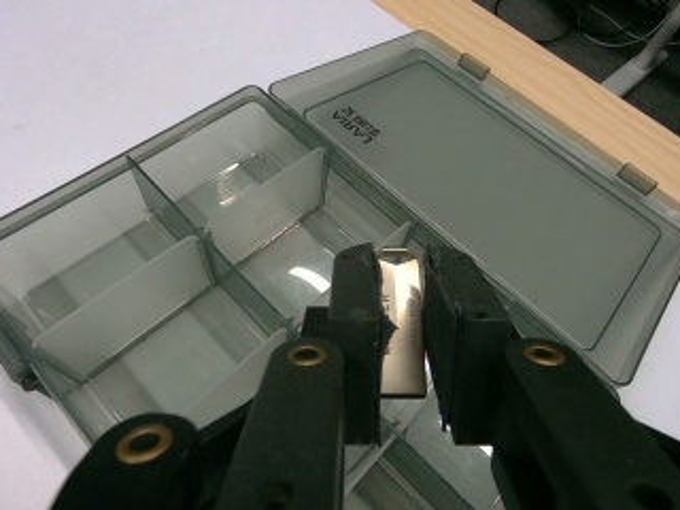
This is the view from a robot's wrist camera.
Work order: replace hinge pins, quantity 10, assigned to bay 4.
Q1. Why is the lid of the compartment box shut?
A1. It isn't shut; the lid is swung open.

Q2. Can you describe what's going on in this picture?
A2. A black two-fingered gripper holds a small shiny metallic object above a translucent grey divided plastic box on a white surface.

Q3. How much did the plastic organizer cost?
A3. I can't tell its price from the photo.

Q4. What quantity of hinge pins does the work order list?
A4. It lists 10 hinge pins.

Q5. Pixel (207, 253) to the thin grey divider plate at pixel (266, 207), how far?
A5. 3.2 centimeters

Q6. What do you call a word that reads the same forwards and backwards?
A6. A palindrome

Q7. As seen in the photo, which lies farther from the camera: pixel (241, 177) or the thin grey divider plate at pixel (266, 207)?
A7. Pixel (241, 177)

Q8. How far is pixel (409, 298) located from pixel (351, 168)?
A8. 11.2 centimeters

